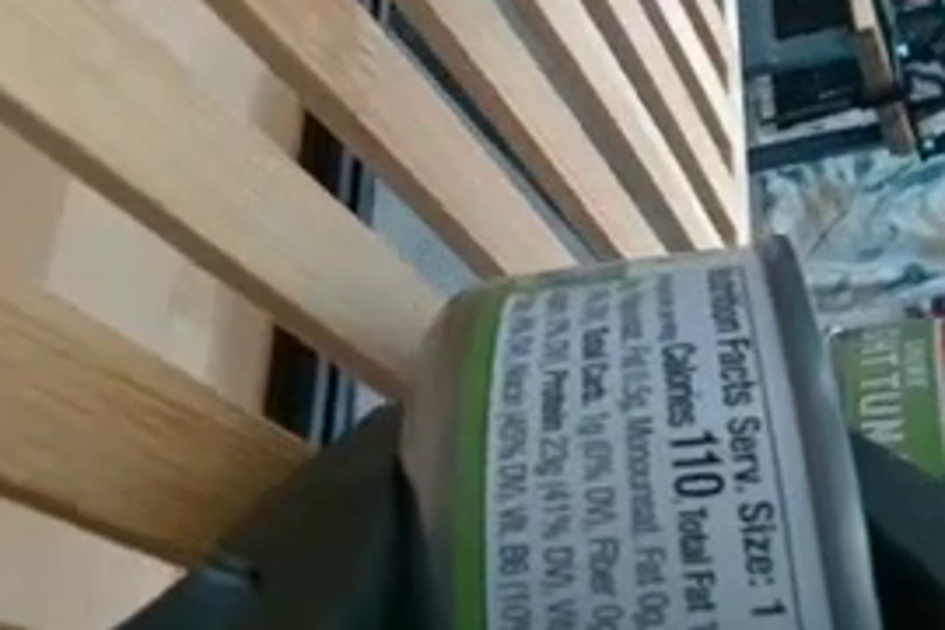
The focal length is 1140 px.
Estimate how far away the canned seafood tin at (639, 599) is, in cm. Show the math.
Actual size ~ 2.7 cm
Edge pixels: (454, 625), (870, 567)
Size in the image = sqrt((870 - 454)**2 + (625 - 567)**2) = 420 px
Distance from the camera = focal length * actual size / size in the image = 1140 * 2.7 / 420 = 7.3 cm
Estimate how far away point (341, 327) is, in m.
0.121
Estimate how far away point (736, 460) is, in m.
0.078
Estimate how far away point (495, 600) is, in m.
0.076
